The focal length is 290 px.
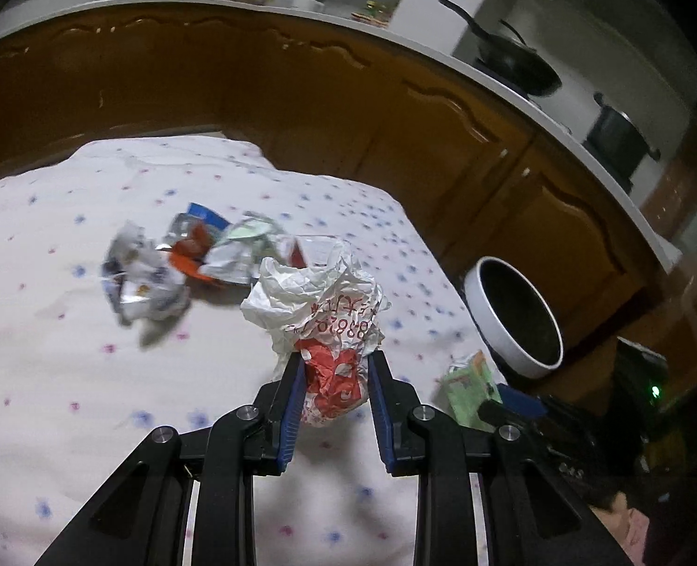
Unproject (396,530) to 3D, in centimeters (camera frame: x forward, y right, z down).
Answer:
(14.7, 3.8, 17.6)

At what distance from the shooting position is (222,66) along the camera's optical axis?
1038 millimetres

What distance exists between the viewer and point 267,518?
0.129 meters

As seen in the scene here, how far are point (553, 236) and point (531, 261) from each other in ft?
0.298

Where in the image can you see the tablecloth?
(68, 354)

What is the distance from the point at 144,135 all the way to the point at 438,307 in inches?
60.38

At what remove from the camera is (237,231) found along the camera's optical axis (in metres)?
0.203

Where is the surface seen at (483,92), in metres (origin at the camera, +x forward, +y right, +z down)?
(0.545, 0.341, -0.473)

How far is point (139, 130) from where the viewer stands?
3.242 feet

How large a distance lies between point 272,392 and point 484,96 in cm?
77.1

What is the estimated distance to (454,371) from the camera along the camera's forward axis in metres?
0.226

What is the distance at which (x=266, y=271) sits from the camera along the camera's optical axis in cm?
12.9

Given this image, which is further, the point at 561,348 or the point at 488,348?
the point at 561,348

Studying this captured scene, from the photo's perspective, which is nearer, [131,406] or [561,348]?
[131,406]

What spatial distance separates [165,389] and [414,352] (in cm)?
21.5

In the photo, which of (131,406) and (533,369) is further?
(533,369)

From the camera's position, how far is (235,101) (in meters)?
1.176

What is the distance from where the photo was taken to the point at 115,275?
0.151 metres
